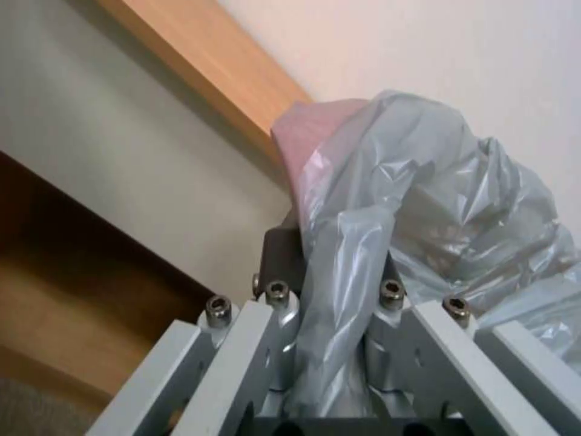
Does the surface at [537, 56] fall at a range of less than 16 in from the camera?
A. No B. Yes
A. No
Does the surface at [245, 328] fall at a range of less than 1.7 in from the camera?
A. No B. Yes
A. No
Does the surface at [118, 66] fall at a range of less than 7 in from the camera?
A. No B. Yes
A. No
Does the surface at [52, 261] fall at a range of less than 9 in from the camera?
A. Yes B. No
B. No
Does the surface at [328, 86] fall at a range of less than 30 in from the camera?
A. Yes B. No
A. Yes
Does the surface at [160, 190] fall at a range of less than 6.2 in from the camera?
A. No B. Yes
A. No
